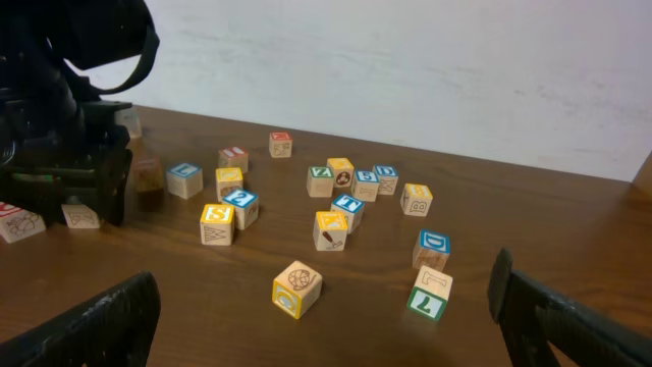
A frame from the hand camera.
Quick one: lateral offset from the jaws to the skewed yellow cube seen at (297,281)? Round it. 2 centimetres left.
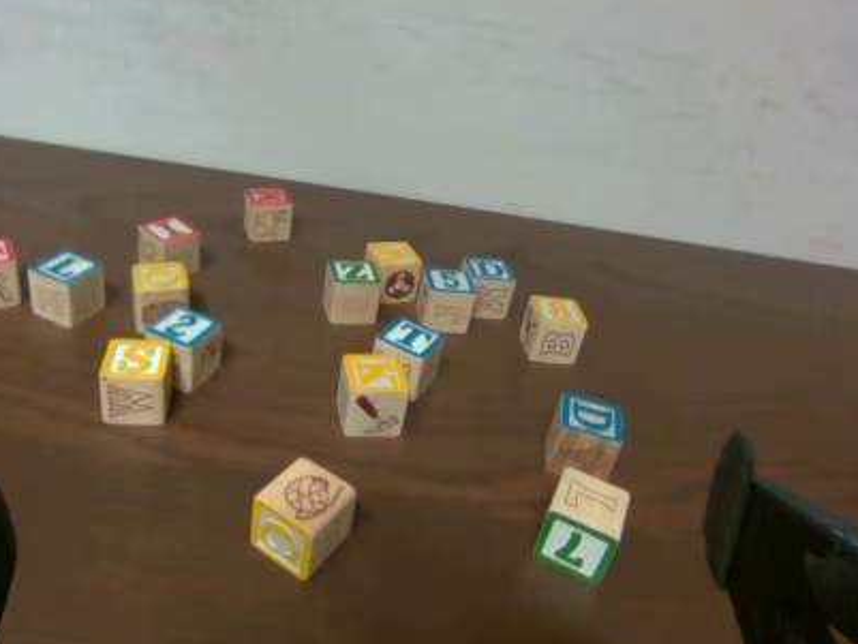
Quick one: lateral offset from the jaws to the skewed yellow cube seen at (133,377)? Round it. 10 centimetres left.
